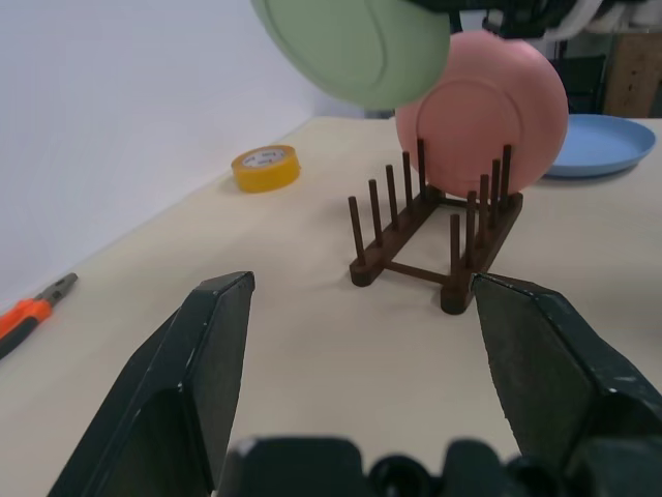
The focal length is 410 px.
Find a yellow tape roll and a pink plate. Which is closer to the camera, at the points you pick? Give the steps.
Yellow tape roll: at (265, 169), depth ≈ 60.6 cm
Pink plate: at (498, 115), depth ≈ 38.9 cm
Compare the depths: 38.9 < 60.6
Answer: pink plate
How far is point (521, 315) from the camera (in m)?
0.080
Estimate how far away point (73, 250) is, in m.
0.540
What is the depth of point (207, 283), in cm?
8.8
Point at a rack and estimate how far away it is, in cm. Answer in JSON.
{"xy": [434, 233], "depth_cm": 45.5}
